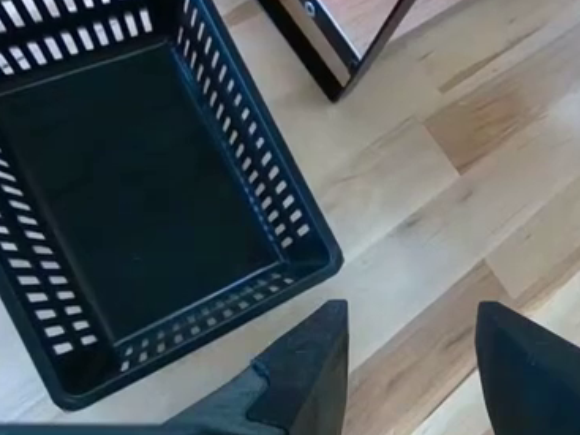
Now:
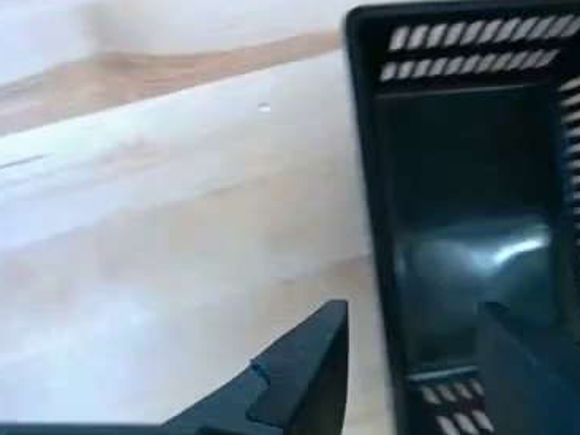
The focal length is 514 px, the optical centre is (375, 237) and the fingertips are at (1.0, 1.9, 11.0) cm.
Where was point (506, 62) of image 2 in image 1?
[107, 33]
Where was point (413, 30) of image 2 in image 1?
out of view
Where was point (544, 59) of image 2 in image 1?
[143, 21]
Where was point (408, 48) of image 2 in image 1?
out of view
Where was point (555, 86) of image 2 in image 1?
[173, 45]
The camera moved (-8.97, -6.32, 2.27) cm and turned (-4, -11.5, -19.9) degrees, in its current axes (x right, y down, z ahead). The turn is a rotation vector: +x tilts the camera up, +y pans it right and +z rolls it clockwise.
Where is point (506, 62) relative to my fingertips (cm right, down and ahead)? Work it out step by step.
Match in image 1: (107, 33)
Lens distortion: small
Corrected for the turn = (107, 33) rotated by (4, 11.5, 19.9) degrees = (305, -54)
Shift in x = 305 - 506 = -201 px
Pixels from centre = 305 - 375 = -70 px
Depth = (focal length * move right - pixels from centre * move ahead) / shift = (514 * (-8.97) - (-70) * 2.27) / (-201) = (-4610.58 - (-158.9)) / (-201) = -4451.68 / (-201) = 22.1 cm
Right of the camera = (x - centre x) * depth / focal length = (506 - 375) * 22.1 / 514 = 5.6 cm
Down from the camera = (y - centre y) * depth / focal length = (62 - 237) * 22.1 / 514 = -7.5 cm
From the fingertips = (right, down, depth) - fingertips = (5.6, -7.5, 22.1) - (1.0, 1.9, 11.0) = (4.6, -9.4, 11.1) cm
Between the fingers? no
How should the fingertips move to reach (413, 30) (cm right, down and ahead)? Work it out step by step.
Match in image 1: out of view, so can't triangulate
Depth by eye ≈ 18.3 cm
Right of the camera = (x - centre x) * depth / focal length = (413 - 375) * 18.3 / 514 = 1.4 cm
Down from the camera = (y - centre y) * depth / focal length = (30 - 237) * 18.3 / 514 = -7.4 cm
From the fingertips = (right, down, depth) - fingertips = (1.4, -7.4, 18.3) - (1.0, 1.9, 11.0) = (0.4, -9.3, 7.3) cm
Between the fingers? no
